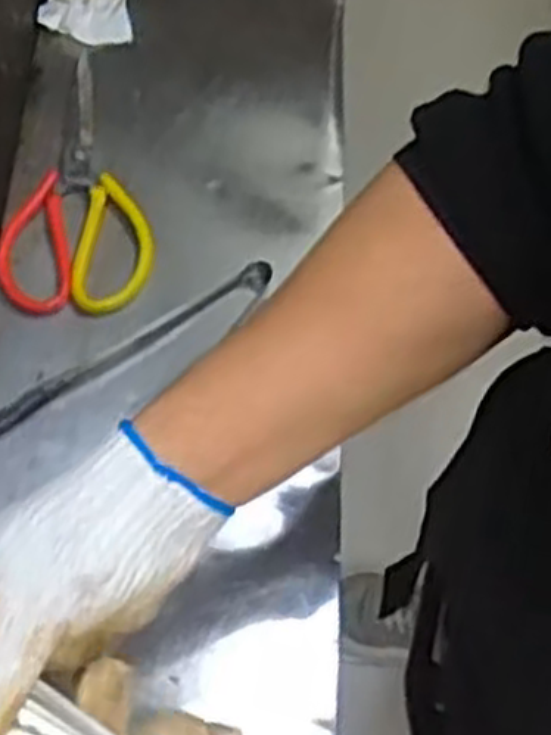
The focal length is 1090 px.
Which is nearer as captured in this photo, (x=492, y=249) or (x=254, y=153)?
(x=492, y=249)

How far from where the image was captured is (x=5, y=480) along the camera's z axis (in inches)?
28.71

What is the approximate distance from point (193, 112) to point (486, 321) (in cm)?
43.3

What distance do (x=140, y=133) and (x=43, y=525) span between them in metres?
0.462

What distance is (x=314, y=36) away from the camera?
2.869ft

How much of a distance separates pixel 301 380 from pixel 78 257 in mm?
390

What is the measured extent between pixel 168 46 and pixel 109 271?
0.681ft

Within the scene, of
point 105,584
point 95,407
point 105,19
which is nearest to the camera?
point 105,584

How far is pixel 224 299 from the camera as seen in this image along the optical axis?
30.53 inches

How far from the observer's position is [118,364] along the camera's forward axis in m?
0.756

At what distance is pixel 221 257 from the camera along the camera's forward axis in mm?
782

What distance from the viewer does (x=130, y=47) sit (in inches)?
33.88

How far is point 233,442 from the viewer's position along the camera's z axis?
17.81 inches

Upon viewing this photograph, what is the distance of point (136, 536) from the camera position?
446mm

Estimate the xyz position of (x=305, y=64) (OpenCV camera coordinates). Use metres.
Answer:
(0.025, -0.247, 0.865)

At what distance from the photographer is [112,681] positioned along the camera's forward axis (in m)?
0.458

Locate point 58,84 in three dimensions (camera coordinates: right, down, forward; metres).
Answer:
(-0.173, -0.224, 0.842)

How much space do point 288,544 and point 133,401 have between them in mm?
145

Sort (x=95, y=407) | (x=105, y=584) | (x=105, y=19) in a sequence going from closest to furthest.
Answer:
(x=105, y=584) → (x=95, y=407) → (x=105, y=19)

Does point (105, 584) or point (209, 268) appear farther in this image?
point (209, 268)

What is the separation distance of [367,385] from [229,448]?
0.206 ft

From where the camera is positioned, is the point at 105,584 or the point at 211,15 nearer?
the point at 105,584

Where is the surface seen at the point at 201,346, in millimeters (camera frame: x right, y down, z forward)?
(-53, -15, 773)
